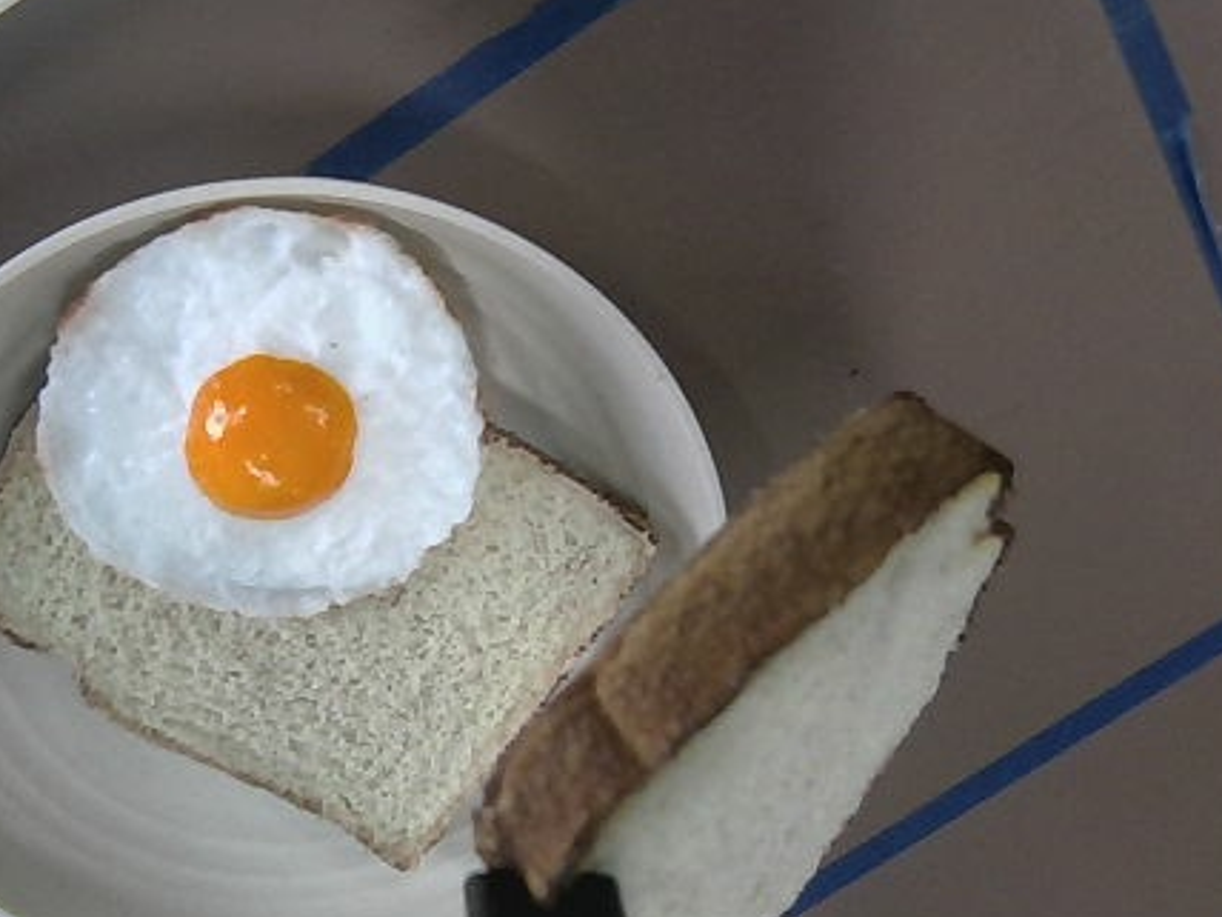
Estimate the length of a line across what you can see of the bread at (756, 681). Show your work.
Physical span ≈ 7.0 cm
Opposite edges: (614, 874), (948, 424)
Span in pixels = √((948 - 614)² + (874 - 424)²) = 560 px
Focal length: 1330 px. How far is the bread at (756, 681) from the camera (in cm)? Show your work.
Distance = focal length · physical span / span in pixels = 1330 · 7.0 / 560 = 16.6 cm
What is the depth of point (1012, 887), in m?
0.381
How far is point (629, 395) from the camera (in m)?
0.292
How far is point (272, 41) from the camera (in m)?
0.275
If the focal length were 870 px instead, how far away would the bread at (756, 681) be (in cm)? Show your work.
Distance = focal length · physical span / span in pixels = 870 · 7.0 / 560 = 10.9 cm
